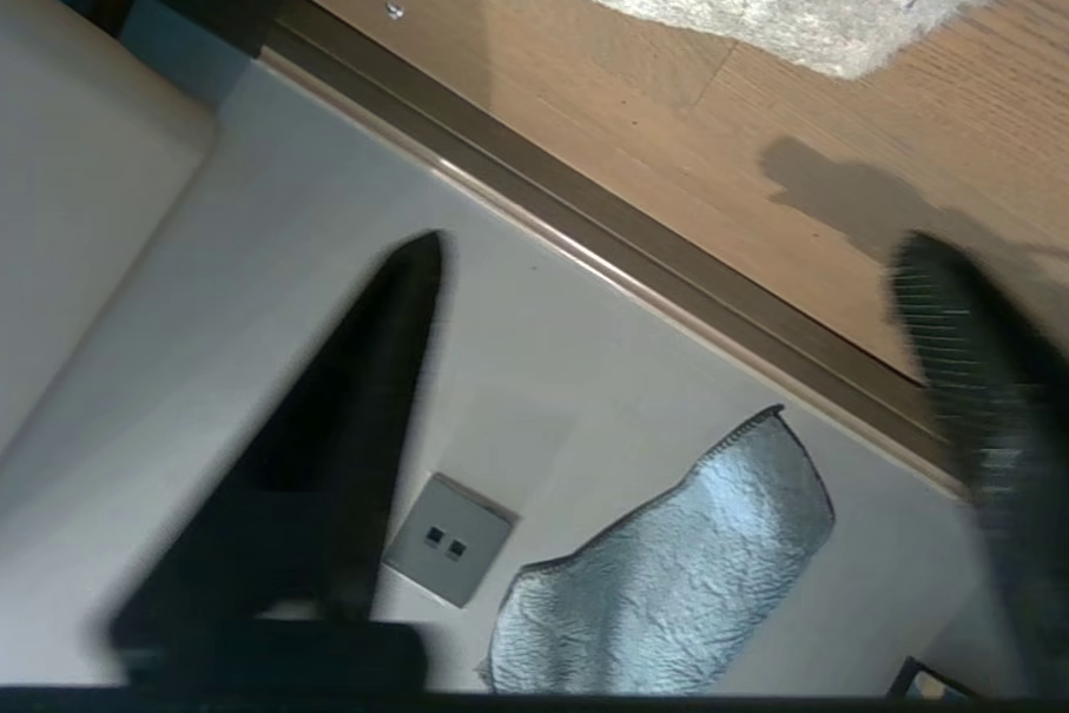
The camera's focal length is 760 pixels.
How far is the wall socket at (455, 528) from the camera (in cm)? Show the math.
True span ~ 8.8 cm
Edge pixels: (422, 585), (474, 498)
Span in the image = sqrt((474 - 422)**2 + (585 - 498)**2) = 101 px
Distance = focal length * true span / span in the image = 760 * 8.8 / 101 = 66.2 cm
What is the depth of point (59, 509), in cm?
64.7
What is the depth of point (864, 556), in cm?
72.5
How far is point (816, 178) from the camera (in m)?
0.425
